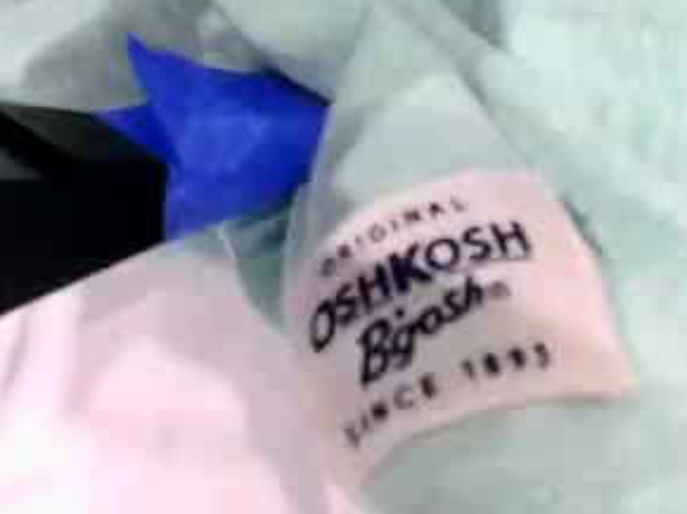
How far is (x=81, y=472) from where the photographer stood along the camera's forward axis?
14.2 centimetres

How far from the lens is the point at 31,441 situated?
0.492ft

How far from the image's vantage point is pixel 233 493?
122mm

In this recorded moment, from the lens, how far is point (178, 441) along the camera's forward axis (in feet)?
0.420

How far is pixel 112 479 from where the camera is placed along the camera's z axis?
0.450 feet
